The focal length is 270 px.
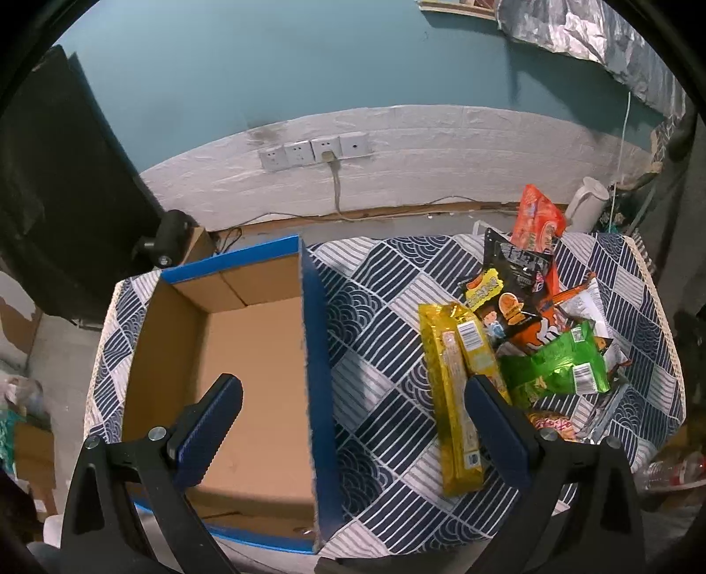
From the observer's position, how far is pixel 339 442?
268mm

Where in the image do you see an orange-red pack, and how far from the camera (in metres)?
(536, 219), 0.325 metres

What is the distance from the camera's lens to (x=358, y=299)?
1.149 ft

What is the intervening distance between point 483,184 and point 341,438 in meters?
0.899

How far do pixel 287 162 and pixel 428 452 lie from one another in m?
0.830

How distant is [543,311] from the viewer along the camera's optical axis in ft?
0.813

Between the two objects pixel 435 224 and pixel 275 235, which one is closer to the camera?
pixel 435 224

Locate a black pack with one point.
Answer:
(516, 270)

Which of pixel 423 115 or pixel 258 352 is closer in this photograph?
pixel 258 352

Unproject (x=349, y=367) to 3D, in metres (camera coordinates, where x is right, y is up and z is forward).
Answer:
(-0.002, -0.082, 0.311)

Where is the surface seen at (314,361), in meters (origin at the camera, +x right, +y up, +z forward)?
(-0.032, -0.056, 0.235)

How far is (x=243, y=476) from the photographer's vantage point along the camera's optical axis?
254 millimetres

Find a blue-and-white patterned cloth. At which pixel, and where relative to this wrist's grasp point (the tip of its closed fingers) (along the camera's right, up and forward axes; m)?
[384,300], offset (0.042, 0.031, 0.207)

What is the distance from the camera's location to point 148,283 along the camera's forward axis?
43.9 cm

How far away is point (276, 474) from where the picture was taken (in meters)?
0.254

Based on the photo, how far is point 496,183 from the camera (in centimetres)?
79.2

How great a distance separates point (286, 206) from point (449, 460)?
913mm

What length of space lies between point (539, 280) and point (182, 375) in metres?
0.481

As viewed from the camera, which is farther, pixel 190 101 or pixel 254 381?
pixel 190 101

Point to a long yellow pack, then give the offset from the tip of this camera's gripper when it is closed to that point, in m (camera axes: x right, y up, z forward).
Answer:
[455,398], offset (0.106, -0.067, 0.118)

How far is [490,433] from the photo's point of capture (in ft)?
0.258

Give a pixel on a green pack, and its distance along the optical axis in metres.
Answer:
[561,367], 0.199 metres
